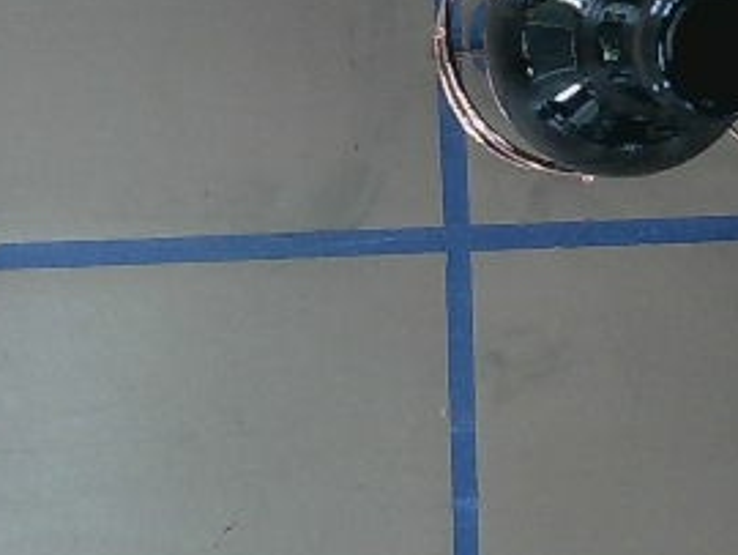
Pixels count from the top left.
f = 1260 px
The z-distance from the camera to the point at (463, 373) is 19.2 inches.
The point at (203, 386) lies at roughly 19.3 inches from the camera.
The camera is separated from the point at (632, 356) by 19.0 inches.
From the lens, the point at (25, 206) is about 19.2 inches away.
